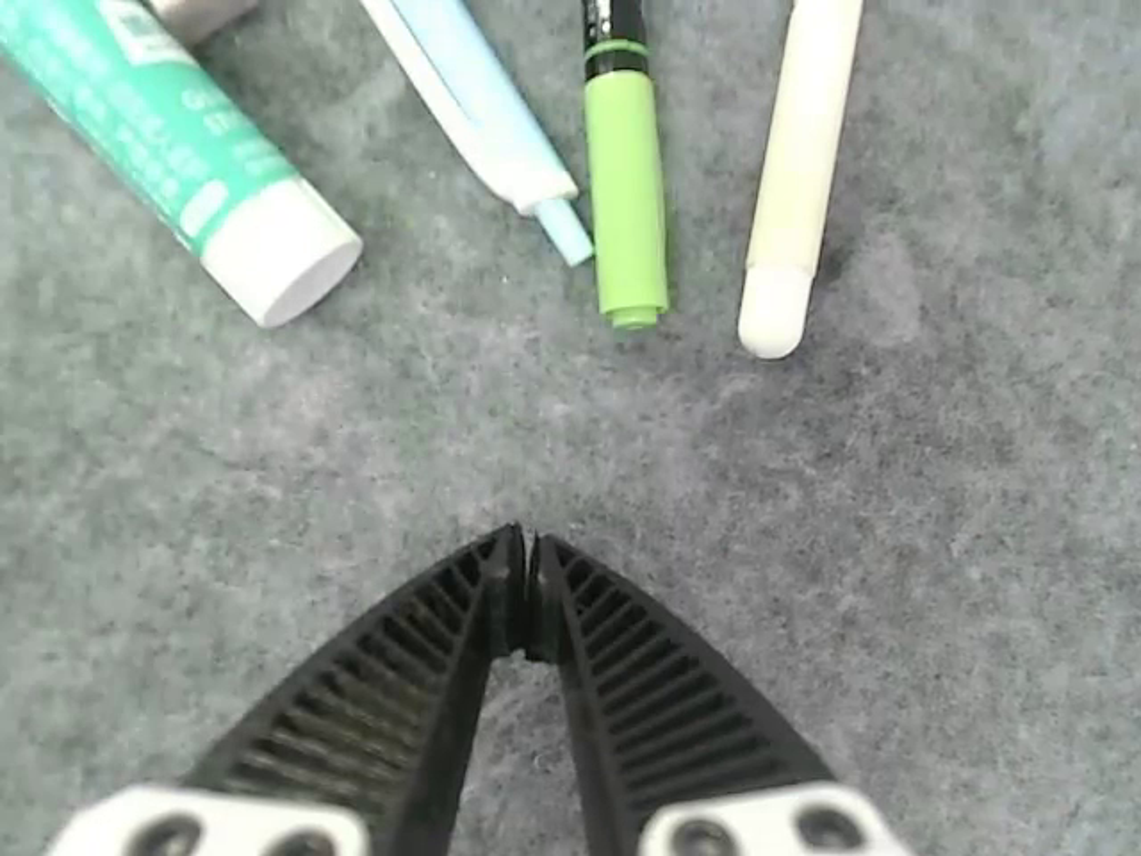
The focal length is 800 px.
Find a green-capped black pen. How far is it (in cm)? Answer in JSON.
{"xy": [624, 179], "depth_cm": 13.1}
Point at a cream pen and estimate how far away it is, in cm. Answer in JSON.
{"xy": [803, 161], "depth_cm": 14.2}
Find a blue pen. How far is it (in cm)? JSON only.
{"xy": [473, 107], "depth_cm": 13.4}
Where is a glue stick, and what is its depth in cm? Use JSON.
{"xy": [180, 161], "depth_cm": 11.3}
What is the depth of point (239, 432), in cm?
12.8
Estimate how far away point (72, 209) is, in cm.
12.5
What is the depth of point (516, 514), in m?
0.135
